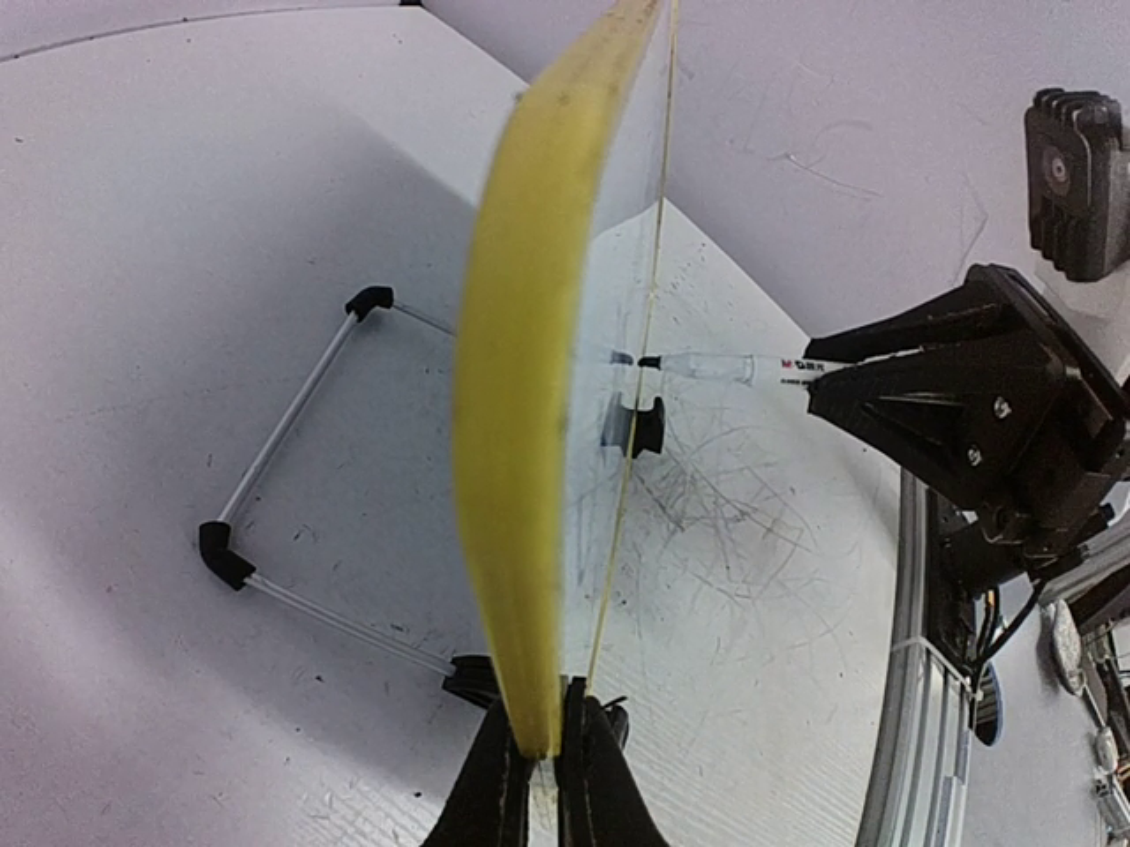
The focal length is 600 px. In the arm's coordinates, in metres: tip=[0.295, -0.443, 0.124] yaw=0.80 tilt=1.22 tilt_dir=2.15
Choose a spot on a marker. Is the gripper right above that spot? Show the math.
Marker: at (696, 366)
Spot straight below the gripper: (368, 766)
Gap right in the image ≈ 0.050 m
Gap up in the image ≈ 0.107 m
Image right, in the arm's axes = (cos(yaw), sin(yaw)) = (cos(0.80), sin(0.80)) = (0.697, 0.717)
Image up, in the arm's axes = (-sin(yaw), cos(yaw)) = (-0.717, 0.697)
Move = gap right × image right + gap up × image up = 0.050 × (0.697, 0.717) + 0.107 × (-0.717, 0.697) = (-0.042, 0.110) m
New position = tip + move = (0.295, -0.443) + (-0.042, 0.110) = (0.253, -0.333) m
Length of the move = √((-0.042)² + 0.110²) = 0.118 m
Lined up (within 0.02 m)? 0.118 ≥ 0.02, so no
